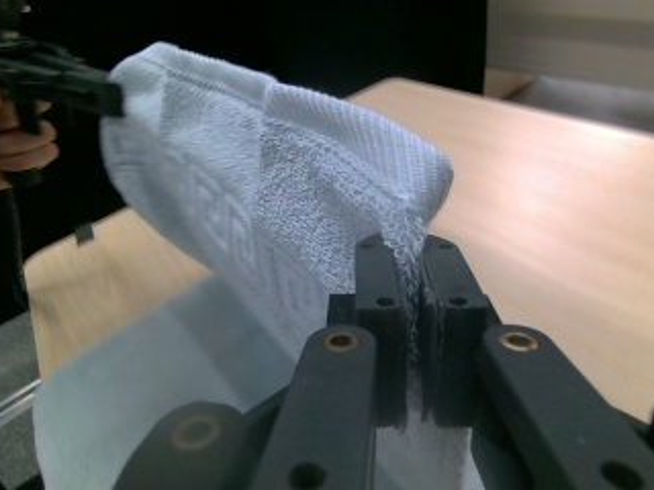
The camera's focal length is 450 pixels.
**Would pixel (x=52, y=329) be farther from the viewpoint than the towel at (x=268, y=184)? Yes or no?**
yes

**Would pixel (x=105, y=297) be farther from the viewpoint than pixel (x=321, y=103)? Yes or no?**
yes

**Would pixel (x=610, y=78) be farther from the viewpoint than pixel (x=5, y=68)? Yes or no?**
yes

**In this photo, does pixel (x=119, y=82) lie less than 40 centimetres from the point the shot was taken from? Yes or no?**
yes

